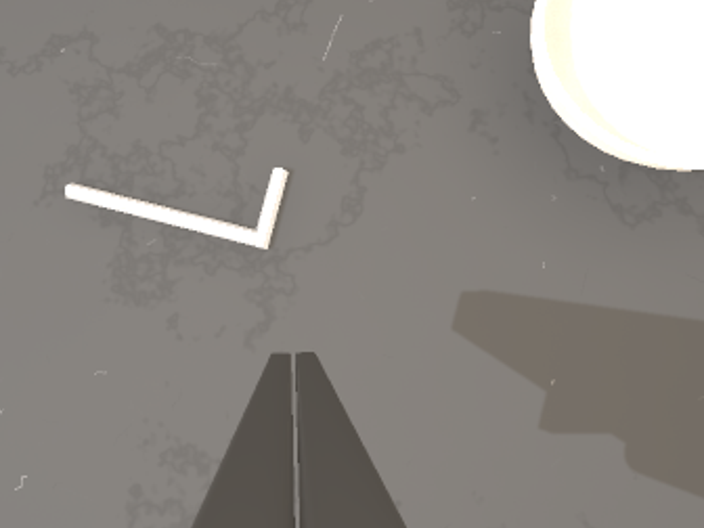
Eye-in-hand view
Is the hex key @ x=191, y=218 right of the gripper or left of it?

left

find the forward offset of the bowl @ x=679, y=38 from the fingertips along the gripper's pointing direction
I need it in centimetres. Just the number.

9.9

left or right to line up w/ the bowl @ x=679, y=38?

right

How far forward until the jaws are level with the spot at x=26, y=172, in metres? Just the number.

0.099

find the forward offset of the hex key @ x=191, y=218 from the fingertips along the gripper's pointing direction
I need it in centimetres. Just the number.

8.3

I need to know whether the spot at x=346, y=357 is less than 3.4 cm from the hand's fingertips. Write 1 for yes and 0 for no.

0

